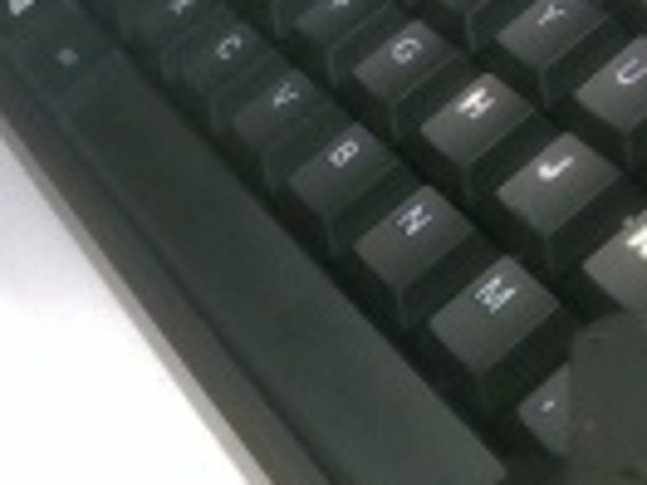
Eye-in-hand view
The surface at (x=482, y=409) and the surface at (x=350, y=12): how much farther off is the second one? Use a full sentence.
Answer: Taking the surface at (x=482, y=409) as the reference, the surface at (x=350, y=12) is farther away by 5.1 cm.
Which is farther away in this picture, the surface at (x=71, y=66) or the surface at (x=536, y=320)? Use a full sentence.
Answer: For the surface at (x=71, y=66) versus the surface at (x=536, y=320), the deeper object is the surface at (x=71, y=66).
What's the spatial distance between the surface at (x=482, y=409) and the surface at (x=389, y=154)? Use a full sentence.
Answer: The segment joining the surface at (x=482, y=409) and the surface at (x=389, y=154) has a length of 4.5 cm.
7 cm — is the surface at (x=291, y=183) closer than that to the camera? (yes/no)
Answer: no
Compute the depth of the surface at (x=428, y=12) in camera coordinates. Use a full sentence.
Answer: Seen from the camera, the surface at (x=428, y=12) lies at a depth of 17.9 cm.
